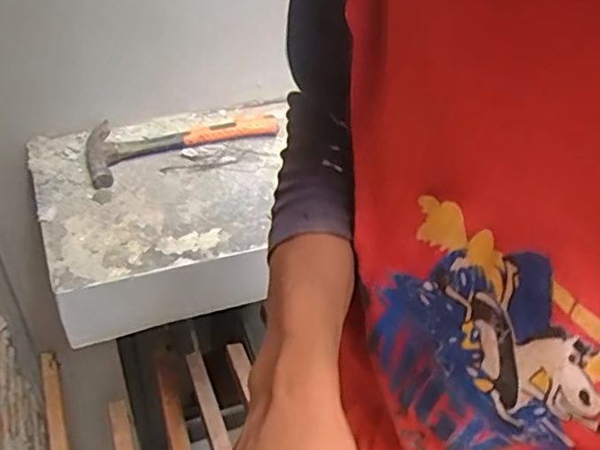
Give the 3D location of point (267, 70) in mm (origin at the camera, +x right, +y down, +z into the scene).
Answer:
(-57, -273, 1031)

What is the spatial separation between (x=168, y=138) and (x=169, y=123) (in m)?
0.063

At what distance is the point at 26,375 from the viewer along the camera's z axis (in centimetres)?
134.9

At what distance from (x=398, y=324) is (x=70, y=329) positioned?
0.608 metres

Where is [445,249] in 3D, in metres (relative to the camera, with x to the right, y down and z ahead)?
(0.065, 0.011, 0.262)

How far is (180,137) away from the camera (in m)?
0.945

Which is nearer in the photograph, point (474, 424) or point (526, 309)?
point (526, 309)

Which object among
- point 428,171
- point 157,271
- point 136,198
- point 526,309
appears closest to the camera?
point 526,309

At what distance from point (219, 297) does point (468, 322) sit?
0.656 meters

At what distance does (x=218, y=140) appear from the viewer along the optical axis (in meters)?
0.969

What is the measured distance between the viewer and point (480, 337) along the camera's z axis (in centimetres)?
26.0

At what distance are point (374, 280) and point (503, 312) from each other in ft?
0.257

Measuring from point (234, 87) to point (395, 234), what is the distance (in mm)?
792

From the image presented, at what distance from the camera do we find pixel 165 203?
0.871 metres

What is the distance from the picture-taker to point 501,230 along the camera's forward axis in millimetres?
236

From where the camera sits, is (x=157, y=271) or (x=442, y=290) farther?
(x=157, y=271)

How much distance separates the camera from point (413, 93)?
26.0cm

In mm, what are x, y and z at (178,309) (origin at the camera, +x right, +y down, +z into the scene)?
(-181, 125, 866)

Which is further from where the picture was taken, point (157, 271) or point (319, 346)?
point (157, 271)

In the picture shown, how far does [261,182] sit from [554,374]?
719mm

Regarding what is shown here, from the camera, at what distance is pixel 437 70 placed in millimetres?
242

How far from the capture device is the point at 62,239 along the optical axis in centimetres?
80.3

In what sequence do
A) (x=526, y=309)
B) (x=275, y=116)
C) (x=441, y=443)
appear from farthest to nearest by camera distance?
(x=275, y=116)
(x=441, y=443)
(x=526, y=309)
